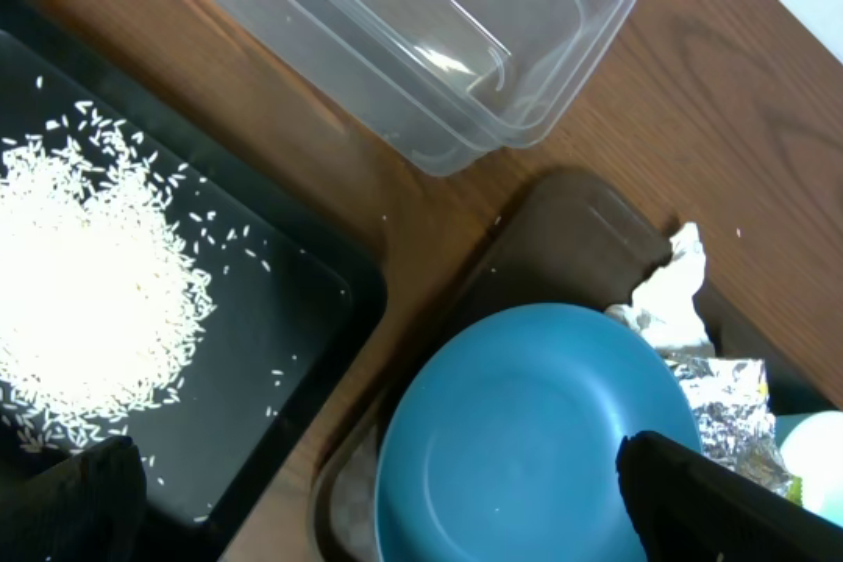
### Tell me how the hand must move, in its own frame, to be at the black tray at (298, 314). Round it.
Move the gripper 5 cm left, 7 cm down and 18 cm forward.

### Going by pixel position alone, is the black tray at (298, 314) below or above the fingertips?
In the picture, the black tray at (298, 314) is above the fingertips.

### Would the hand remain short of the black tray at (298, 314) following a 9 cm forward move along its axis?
Yes

